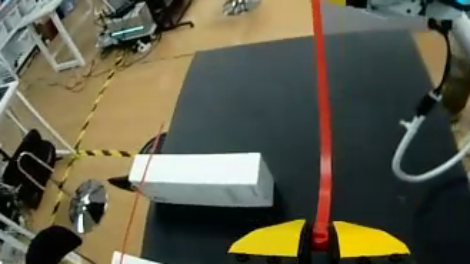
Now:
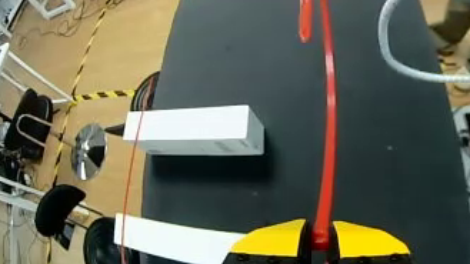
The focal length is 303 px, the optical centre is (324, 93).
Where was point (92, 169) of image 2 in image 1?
[90, 223]
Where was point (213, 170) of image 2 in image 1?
[220, 220]
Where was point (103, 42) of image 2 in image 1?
[110, 102]
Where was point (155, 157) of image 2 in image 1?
[159, 205]
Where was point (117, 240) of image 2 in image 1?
out of view
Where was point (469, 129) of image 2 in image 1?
out of view
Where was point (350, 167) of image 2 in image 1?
[363, 218]
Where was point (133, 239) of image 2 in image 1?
out of view
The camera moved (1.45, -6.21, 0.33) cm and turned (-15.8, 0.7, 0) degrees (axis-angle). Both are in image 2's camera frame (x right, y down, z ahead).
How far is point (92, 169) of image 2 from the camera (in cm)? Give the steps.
Match in image 1: (90, 223)
Lens distortion: too large to triangulate
Depth by eye ≈ 142.6 cm
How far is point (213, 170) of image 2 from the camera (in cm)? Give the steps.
Match in image 1: (220, 220)
Lens distortion: too large to triangulate
Depth by eye ≈ 58.6 cm
